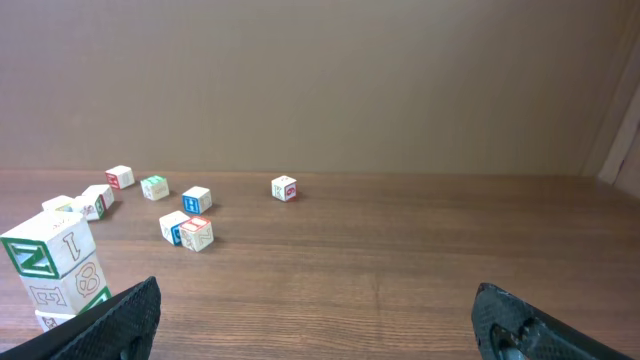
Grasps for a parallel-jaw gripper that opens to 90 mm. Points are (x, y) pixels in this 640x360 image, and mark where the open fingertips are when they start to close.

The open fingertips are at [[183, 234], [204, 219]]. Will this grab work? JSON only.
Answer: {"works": false, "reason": "finger_hits_object"}

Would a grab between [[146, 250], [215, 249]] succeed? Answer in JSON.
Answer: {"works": false, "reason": "slips"}

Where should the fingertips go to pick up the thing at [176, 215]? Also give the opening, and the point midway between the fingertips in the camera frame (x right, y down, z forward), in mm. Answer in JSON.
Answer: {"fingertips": [[157, 245], [215, 227]], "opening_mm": 75, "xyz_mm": [-171, 75, 429]}

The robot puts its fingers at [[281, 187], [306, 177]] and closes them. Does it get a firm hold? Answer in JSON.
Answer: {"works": false, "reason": "finger_hits_object"}

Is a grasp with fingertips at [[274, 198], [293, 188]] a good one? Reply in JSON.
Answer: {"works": true}

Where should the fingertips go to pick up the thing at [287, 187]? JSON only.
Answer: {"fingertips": [[270, 197], [297, 189]]}

